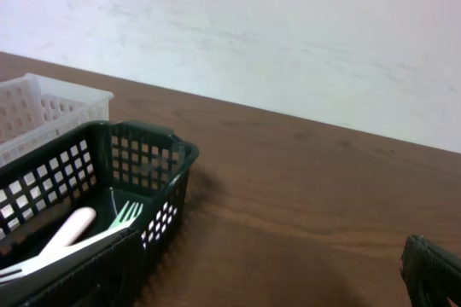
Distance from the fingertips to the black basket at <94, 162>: twenty-nine centimetres.
